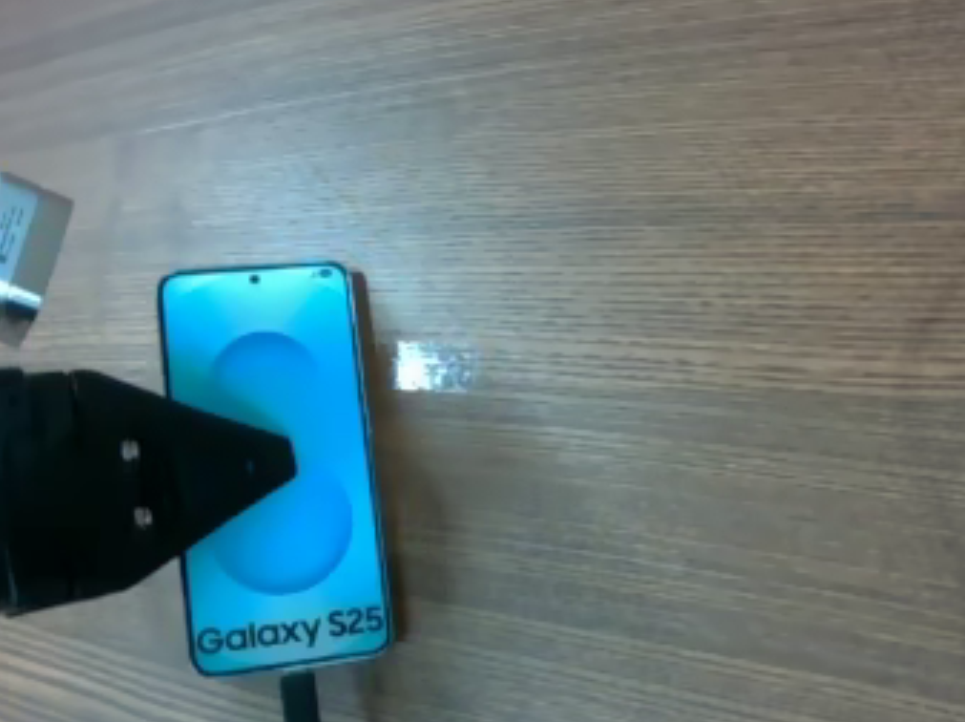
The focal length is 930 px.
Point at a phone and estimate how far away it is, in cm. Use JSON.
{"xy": [287, 588], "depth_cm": 31.4}
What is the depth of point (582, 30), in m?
0.320
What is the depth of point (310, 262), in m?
0.340
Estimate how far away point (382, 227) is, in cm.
34.9
